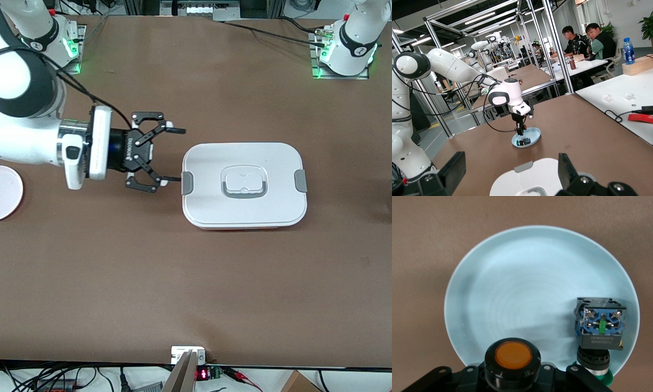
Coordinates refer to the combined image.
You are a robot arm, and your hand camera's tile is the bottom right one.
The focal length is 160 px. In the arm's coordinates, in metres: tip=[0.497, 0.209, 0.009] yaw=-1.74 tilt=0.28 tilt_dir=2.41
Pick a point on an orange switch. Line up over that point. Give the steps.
Orange switch: at (512, 356)
Where the gripper would land: (516, 346)
Gap right in the picture ≈ 0.010 m (measured parallel to the ground, though from here the point appears left of the landing spot)
Gap up in the picture ≈ 0.040 m (measured parallel to the ground, though from here the point appears below the landing spot)
Picture right, in the arm's axes = (cos(yaw), sin(yaw)) = (cos(-1.74), sin(-1.74)) = (-0.168, -0.986)
Picture up, in the arm's axes = (-sin(yaw), cos(yaw)) = (0.986, -0.168)
Move = gap right × picture right + gap up × picture up = 0.010 × (-0.168, -0.986) + 0.040 × (0.986, -0.168) = (0.038, -0.017) m
Target = tip + move = (0.497, 0.209) + (0.038, -0.017) = (0.535, 0.192) m
Length of the move = √(0.038² + (-0.017)²) = 0.042 m
Lined up before the move (within 0.02 m)? 0.042 ≥ 0.02, so no
